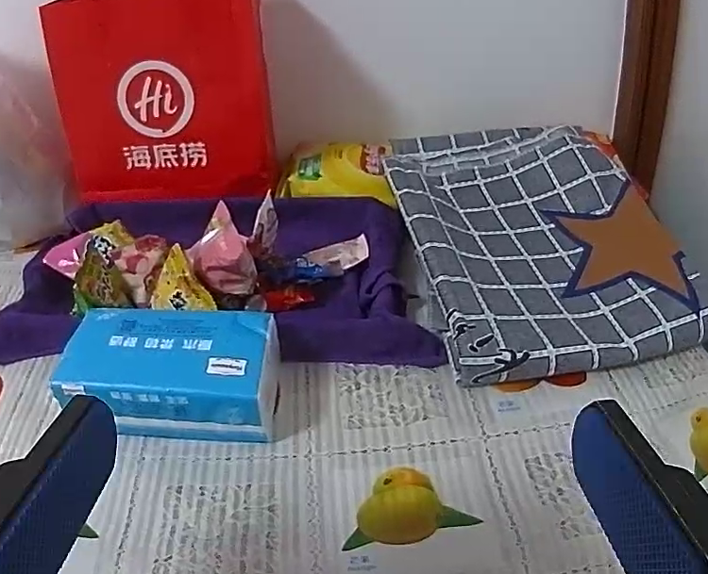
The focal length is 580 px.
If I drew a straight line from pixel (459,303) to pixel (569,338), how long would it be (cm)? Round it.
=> 9 cm
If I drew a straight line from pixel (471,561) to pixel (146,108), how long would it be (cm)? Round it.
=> 51 cm
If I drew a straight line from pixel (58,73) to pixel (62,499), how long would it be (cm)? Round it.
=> 56 cm
